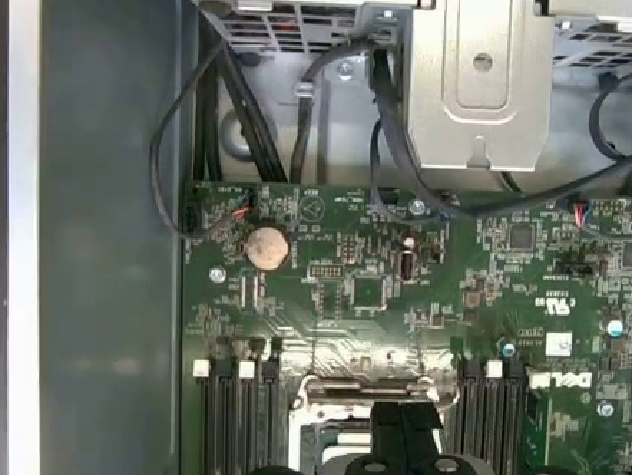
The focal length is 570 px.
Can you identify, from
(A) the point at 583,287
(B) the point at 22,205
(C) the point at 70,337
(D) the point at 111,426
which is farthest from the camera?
(A) the point at 583,287

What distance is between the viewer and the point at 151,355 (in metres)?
0.25

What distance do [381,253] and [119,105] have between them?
137 millimetres

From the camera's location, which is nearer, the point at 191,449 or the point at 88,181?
the point at 88,181

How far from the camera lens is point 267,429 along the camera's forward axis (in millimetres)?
285

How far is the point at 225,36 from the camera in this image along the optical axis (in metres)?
0.25

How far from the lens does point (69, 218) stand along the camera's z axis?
0.16m

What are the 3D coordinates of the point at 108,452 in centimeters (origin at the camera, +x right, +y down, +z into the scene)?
(-7.1, 7.4, 20.6)

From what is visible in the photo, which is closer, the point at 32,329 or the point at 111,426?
the point at 32,329

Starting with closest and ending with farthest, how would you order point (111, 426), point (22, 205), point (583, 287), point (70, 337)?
point (22, 205)
point (70, 337)
point (111, 426)
point (583, 287)

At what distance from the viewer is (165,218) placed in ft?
0.78

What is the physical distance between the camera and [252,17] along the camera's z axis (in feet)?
0.70

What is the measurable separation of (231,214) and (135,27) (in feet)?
0.32

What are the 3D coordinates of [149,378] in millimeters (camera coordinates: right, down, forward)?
(-69, 59, 248)

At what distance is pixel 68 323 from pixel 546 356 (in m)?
0.22

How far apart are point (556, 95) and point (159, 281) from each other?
21.3 cm

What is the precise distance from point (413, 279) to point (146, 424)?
13.4cm

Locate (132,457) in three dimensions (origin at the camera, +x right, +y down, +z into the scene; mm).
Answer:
(-71, 85, 232)

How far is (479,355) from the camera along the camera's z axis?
0.28m

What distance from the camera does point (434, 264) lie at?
0.903 feet

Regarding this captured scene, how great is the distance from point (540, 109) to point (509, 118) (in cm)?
1.1

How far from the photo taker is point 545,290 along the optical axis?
0.901 feet

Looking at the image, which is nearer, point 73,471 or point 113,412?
point 73,471
